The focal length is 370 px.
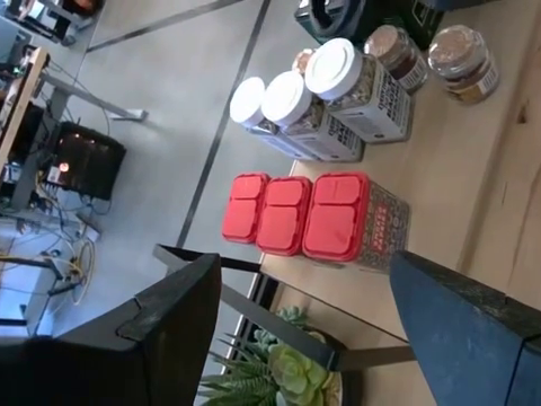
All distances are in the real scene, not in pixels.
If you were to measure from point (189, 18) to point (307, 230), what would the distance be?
3130 millimetres

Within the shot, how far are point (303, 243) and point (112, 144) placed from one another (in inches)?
116.55

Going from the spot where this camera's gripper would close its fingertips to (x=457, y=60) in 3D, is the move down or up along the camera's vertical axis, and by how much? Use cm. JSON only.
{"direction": "up", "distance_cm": 12.2}

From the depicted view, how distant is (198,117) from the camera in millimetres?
2392

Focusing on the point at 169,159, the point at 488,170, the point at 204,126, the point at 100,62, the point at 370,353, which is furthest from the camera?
the point at 100,62

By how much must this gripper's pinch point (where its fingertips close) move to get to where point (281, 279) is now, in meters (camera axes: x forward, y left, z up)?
(0.277, -0.001, -0.060)

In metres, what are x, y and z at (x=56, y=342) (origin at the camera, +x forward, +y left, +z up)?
(0.039, 0.023, -0.015)

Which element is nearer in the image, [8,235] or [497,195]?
[497,195]

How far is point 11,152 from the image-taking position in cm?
262.9

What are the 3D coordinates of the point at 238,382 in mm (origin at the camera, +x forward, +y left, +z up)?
(315, 28, -156)

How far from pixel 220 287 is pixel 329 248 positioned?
0.552 feet

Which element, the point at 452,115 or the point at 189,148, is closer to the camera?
the point at 452,115

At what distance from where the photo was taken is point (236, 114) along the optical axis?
1.103 ft

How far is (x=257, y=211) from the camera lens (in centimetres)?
32.3

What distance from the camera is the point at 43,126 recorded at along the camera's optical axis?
265.3 centimetres

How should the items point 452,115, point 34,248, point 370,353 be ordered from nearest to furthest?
point 370,353
point 452,115
point 34,248

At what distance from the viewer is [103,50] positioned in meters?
4.284

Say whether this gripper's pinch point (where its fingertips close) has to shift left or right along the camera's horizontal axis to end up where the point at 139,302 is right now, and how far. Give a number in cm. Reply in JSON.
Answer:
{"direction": "left", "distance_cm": 3.7}

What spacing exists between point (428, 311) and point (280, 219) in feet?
0.707

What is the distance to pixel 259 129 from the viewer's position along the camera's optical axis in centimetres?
33.1

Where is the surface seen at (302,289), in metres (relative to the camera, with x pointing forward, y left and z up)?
(0.365, -0.032, -0.086)

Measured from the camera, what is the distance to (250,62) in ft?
7.074

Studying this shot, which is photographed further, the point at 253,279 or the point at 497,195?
the point at 253,279

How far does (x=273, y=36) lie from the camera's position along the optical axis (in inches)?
81.21

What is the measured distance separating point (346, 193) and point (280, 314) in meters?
0.188

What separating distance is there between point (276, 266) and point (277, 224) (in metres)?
0.109

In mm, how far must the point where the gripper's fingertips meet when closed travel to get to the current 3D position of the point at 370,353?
119
